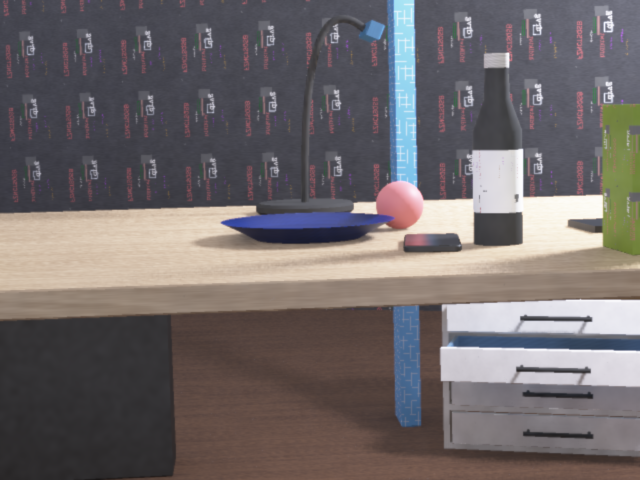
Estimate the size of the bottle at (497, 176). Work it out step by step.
Real span ≈ 23.0 cm
Edge pixels: (496, 53), (498, 245)
Span in pixels = sqrt((498 - 496)^2 + (245 - 53)^2) = 192 px
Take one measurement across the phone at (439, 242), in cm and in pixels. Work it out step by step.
Real span ≈ 6.6 cm
Edge pixels: (404, 243), (460, 242)
Span in pixels = sqrt((460 - 404)^2 + (243 - 242)^2) = 56 px
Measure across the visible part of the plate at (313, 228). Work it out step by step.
Real span ≈ 18.3 cm
Edge pixels: (232, 228), (375, 228)
Span in pixels = 375 - 232 = 143 px
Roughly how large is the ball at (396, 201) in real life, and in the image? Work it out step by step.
Real span ≈ 6.5 cm
Edge pixels: (383, 188), (416, 221)
Span in pixels = sqrt((416 - 383)^2 + (221 - 188)^2) = 47 px
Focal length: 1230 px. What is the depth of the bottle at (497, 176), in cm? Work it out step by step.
Depth = focal length * real span / span in pixels = 1230 * 23.0 / 192 = 147.3 cm
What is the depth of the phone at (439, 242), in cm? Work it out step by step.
Depth = focal length * real span / span in pixels = 1230 * 6.6 / 56 = 145.0 cm
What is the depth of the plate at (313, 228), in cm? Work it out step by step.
Depth = focal length * real span / span in pixels = 1230 * 18.3 / 143 = 157.4 cm
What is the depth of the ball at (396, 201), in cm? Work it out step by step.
Depth = focal length * real span / span in pixels = 1230 * 6.5 / 47 = 170.1 cm
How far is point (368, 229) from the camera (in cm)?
157.2
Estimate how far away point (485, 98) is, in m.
1.485
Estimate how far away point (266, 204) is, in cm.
200.9
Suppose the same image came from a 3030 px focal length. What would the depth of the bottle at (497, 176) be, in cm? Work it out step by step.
Depth = focal length * real span / span in pixels = 3030 * 23.0 / 192 = 363.0 cm
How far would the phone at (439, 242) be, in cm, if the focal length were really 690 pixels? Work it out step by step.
Depth = focal length * real span / span in pixels = 690 * 6.6 / 56 = 81.3 cm
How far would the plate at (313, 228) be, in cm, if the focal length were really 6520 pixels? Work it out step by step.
Depth = focal length * real span / span in pixels = 6520 * 18.3 / 143 = 834.4 cm
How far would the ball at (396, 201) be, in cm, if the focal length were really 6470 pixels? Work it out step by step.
Depth = focal length * real span / span in pixels = 6470 * 6.5 / 47 = 894.8 cm
